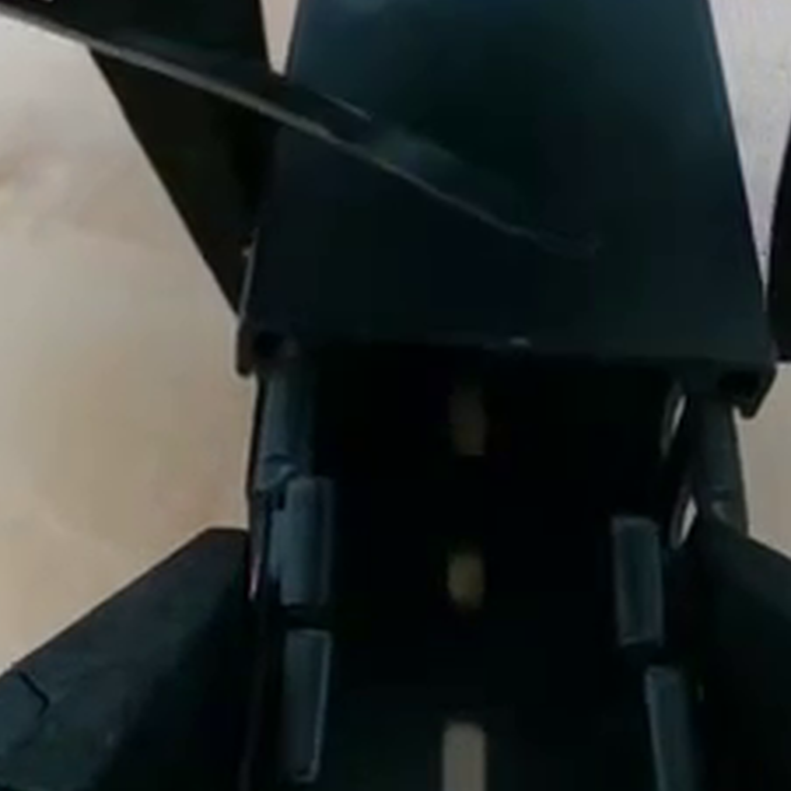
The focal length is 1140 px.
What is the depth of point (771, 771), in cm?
8.7
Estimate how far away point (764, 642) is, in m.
0.088
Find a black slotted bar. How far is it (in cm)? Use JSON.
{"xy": [460, 768], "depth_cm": 9.1}
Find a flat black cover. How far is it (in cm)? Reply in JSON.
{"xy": [495, 68], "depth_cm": 12.3}
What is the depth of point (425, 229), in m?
0.110
